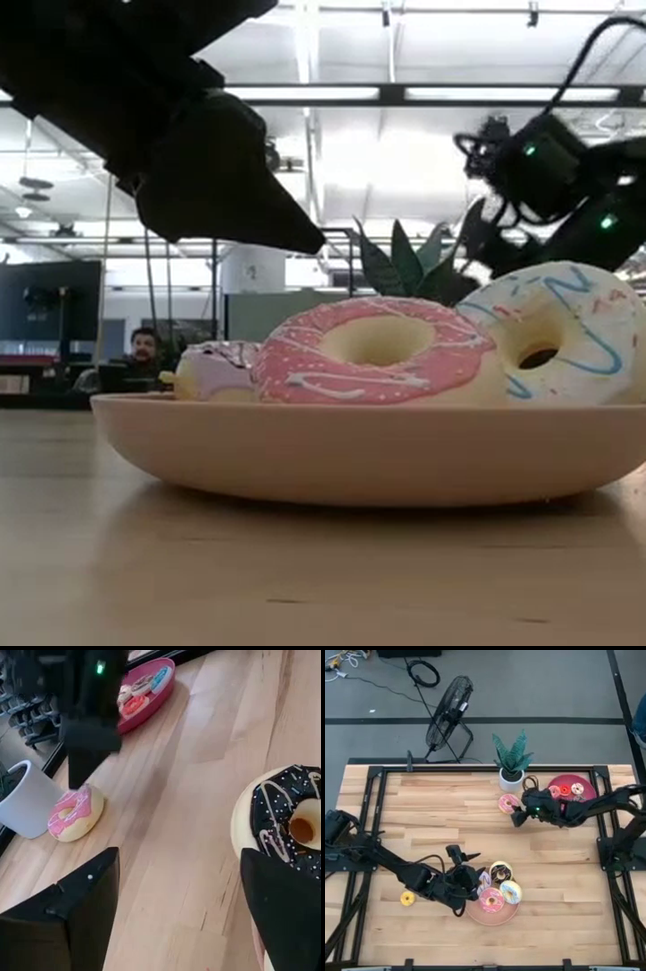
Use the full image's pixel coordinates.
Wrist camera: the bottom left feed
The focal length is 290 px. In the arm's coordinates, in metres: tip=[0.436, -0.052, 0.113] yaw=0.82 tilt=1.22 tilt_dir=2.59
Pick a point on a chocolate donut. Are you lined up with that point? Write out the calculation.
Chocolate donut: at (310, 824)
Where the gripper would land if lowered straight down: (261, 965)
Offset right in the image ≈ 0.057 m
Offset up in the image ≈ 0.055 m
Image right, in the arm's axes = (cos(yaw), sin(yaw)) = (cos(0.82), sin(0.82)) = (0.682, 0.731)
Image up, in the arm's axes = (-sin(yaw), cos(yaw)) = (-0.731, 0.682)
Move = offset right × image right + offset up × image up = 0.057 × (0.682, 0.731) + 0.055 × (-0.731, 0.682) = (-0.001, 0.079) m
Goal = tip + move = (0.436, -0.052) + (-0.001, 0.079) = (0.435, 0.027) m
Length of the move = √((-0.001)² + 0.079²) = 0.079 m
Lined up (within 0.02 m)? 0.079 ≥ 0.02, so no
